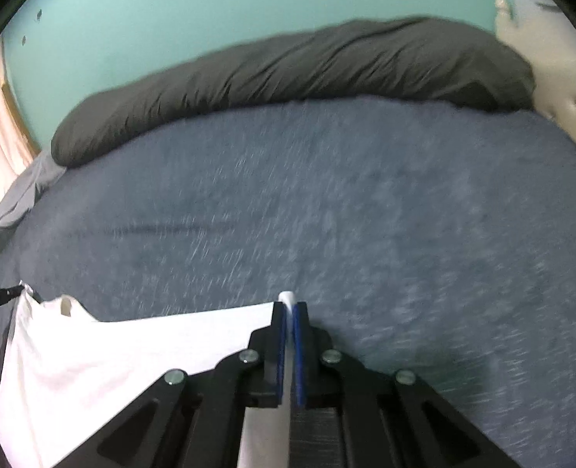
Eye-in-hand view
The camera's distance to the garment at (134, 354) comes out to 7.0 in.
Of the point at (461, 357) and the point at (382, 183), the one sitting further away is the point at (382, 183).
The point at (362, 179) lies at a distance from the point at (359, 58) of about 14.2 in.
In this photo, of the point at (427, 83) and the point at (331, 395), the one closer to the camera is the point at (331, 395).
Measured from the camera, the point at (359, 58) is 16.3 in away.
